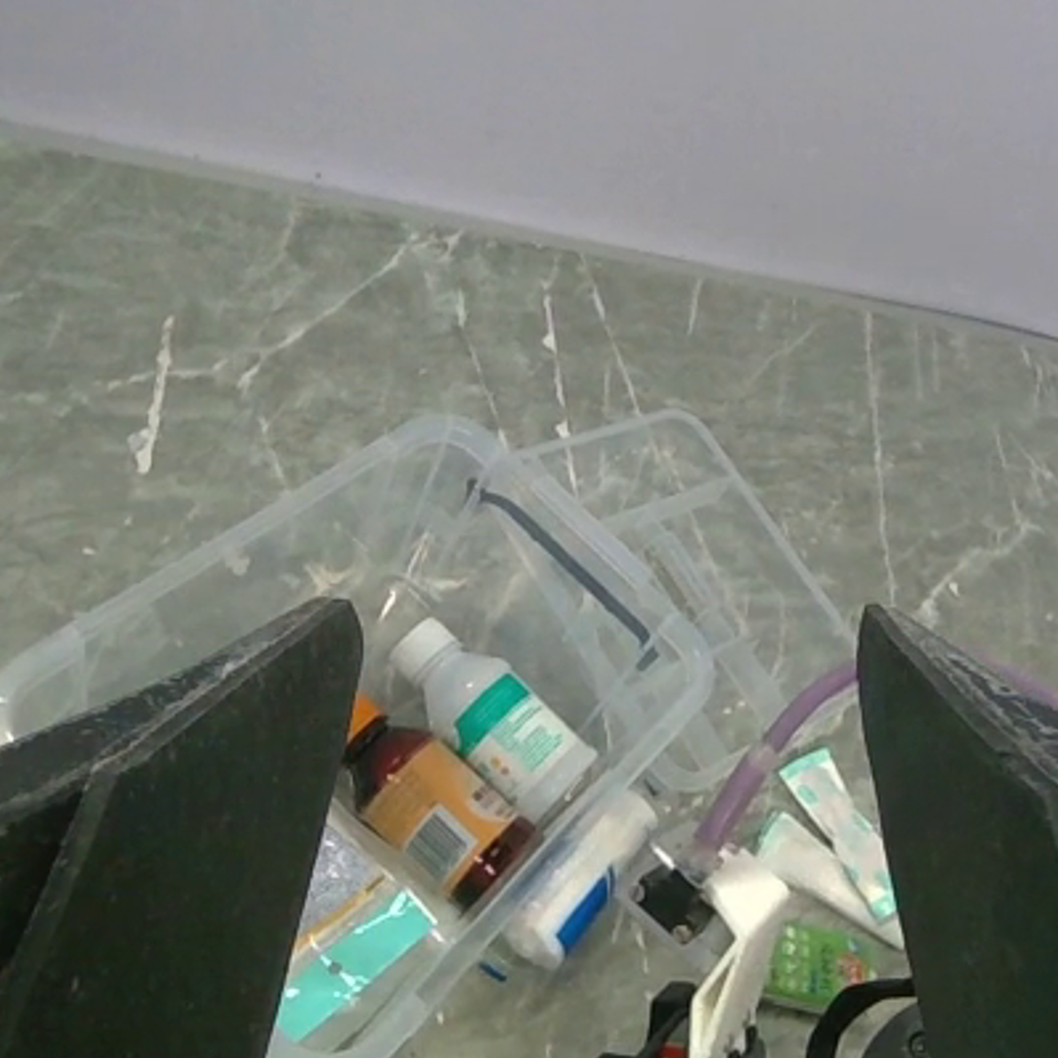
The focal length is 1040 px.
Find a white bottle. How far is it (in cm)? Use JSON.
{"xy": [486, 717], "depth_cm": 45.2}
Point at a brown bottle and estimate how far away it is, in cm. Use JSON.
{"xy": [422, 802], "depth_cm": 41.8}
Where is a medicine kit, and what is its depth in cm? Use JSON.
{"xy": [605, 563], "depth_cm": 42.5}
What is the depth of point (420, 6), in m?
0.59
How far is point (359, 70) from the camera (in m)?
0.62
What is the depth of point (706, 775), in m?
0.53
